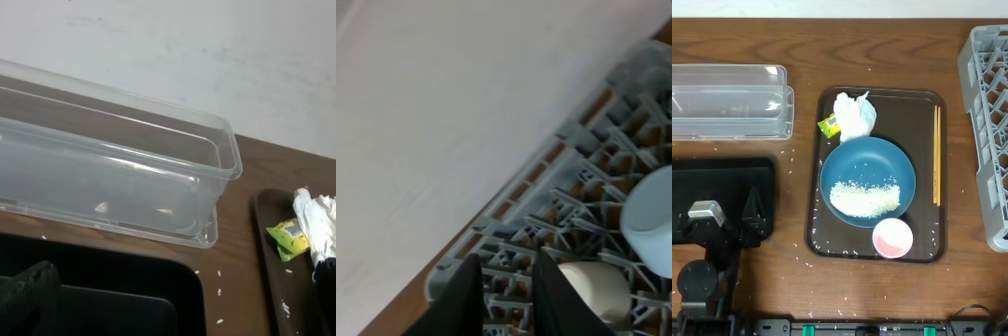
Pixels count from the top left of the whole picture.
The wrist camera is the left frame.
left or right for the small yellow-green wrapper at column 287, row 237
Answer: right
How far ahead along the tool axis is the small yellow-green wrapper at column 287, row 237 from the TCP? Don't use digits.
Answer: two hundred five millimetres
